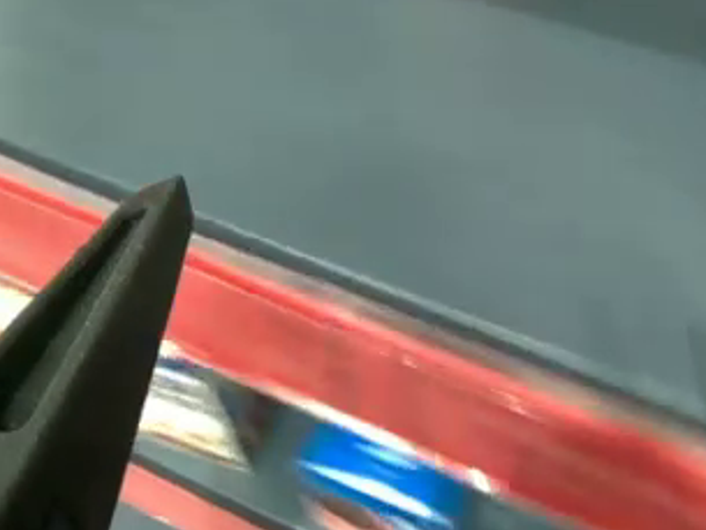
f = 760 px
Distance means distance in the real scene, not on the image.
How far would I have to move to get from the point at <373, 484> to the point at <619, 299> in a straight line? ~0.286 m
The point at <271, 510> is how far from the camera? ~0.609 m
I'd like to know which is nearer the camera: the point at <681, 399> or the point at <174, 130>. the point at <681, 399>
